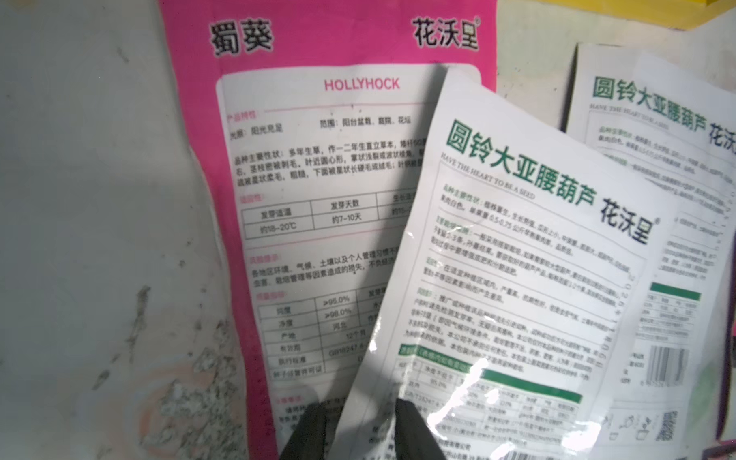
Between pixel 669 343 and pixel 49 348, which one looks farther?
pixel 669 343

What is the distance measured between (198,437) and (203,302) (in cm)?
4.3

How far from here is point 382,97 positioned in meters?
0.094

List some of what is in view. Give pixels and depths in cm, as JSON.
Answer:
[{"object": "white packet", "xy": [506, 264], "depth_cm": 10.2}]

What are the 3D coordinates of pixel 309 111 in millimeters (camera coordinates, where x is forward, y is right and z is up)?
(89, -19, 35)

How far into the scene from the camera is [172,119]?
0.273 ft

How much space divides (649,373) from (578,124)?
111 millimetres

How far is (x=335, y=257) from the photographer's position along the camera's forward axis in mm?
93

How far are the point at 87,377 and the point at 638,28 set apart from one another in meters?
0.233

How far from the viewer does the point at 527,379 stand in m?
0.106

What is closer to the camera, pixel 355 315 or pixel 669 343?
pixel 355 315

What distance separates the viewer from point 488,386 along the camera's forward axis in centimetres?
10.3

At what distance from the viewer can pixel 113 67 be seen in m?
0.080

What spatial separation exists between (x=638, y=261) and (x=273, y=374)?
0.150m

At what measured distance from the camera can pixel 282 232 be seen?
89 mm

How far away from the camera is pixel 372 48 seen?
9.2 cm

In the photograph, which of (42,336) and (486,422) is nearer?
(42,336)

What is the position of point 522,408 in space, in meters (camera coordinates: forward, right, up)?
(0.106, 0.062, -0.067)
